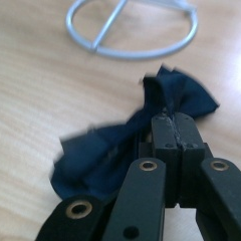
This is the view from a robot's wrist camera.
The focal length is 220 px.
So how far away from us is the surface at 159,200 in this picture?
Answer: Approximately 0.056 metres.
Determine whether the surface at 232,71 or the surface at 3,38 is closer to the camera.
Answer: The surface at 232,71.
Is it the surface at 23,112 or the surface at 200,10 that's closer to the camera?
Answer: The surface at 23,112.
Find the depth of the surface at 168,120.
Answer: Approximately 0.104 metres.
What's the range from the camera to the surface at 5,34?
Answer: Approximately 0.226 metres.
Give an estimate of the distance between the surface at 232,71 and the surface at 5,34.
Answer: Approximately 0.216 metres.
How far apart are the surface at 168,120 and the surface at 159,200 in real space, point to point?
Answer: Approximately 0.054 metres.
